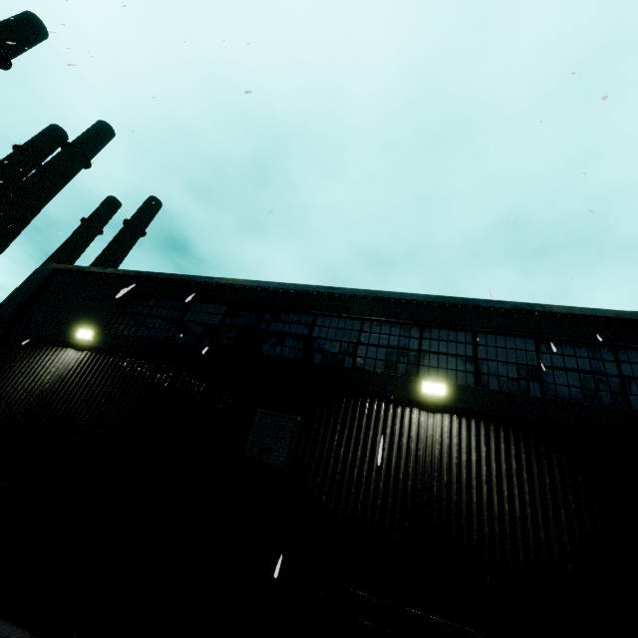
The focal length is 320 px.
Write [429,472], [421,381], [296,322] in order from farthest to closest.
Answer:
1. [296,322]
2. [421,381]
3. [429,472]

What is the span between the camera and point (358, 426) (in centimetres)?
657

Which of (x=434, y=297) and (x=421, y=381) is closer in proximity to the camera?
(x=421, y=381)

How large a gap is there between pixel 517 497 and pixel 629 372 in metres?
3.61

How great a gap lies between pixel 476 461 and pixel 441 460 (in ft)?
2.01

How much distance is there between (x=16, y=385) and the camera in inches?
340

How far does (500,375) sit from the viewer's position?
682 centimetres

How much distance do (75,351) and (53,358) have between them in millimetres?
635

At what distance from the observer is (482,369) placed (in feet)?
22.8

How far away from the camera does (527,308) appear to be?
23.9ft

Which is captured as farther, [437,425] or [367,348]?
[367,348]

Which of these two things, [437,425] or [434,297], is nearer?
[437,425]

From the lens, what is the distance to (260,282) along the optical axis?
9.09m

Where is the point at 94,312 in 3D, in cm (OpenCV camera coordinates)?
(-687, -20, 974)

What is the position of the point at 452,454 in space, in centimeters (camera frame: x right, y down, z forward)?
(250, 254, 600)

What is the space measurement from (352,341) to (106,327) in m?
7.20

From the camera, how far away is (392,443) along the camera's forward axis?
6.28 m

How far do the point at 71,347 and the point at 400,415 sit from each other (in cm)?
917

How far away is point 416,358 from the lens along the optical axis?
7352mm

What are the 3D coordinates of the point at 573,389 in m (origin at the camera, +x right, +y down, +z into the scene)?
(5.13, 1.42, 6.43)

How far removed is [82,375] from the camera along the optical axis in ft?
27.8

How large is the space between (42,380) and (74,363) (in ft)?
2.87

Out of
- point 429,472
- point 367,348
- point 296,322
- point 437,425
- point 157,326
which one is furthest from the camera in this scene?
point 157,326
